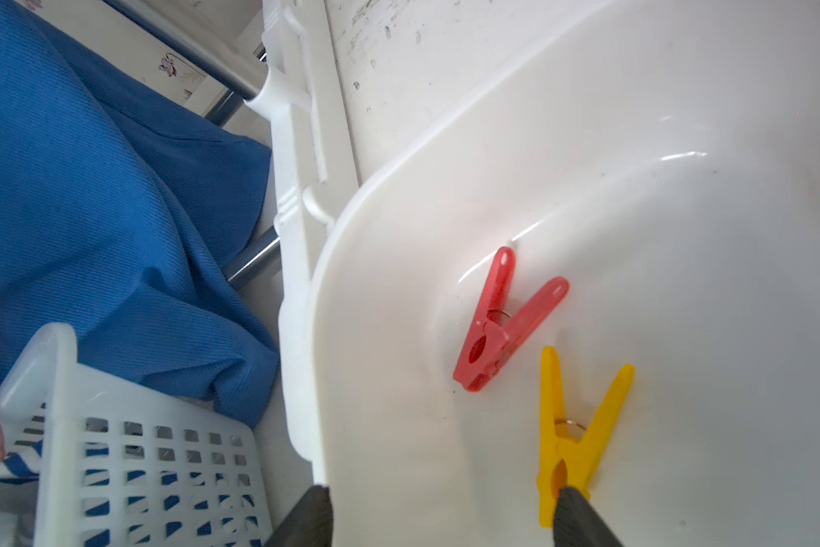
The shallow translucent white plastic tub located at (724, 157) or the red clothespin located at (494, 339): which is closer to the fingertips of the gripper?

The red clothespin.

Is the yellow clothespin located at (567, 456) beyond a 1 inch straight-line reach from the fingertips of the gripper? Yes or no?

Yes.

